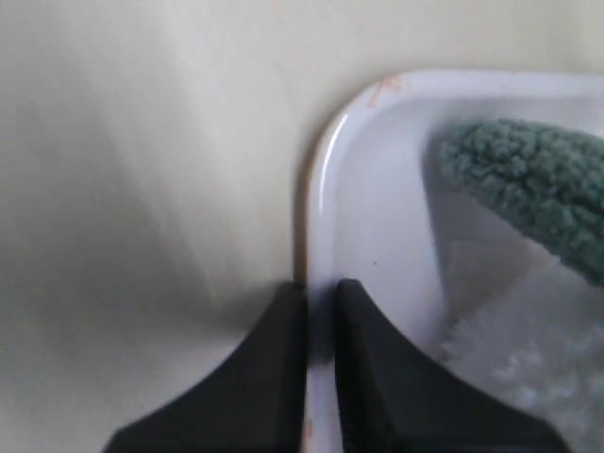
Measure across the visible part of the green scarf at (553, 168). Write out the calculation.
Real span ~ 2.5 cm
Endpoints: (513, 227), (579, 132)
Span in pixels = sqrt((579 - 513)**2 + (227 - 132)**2) = 116 px
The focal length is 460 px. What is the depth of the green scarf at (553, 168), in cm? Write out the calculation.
Depth = focal length * real span / span in pixels = 460 * 2.5 / 116 = 9.9 cm
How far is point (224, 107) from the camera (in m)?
0.111
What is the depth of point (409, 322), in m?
0.138
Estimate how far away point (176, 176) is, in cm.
11.0
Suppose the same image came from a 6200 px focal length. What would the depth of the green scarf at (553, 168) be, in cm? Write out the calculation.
Depth = focal length * real span / span in pixels = 6200 * 2.5 / 116 = 133.6 cm
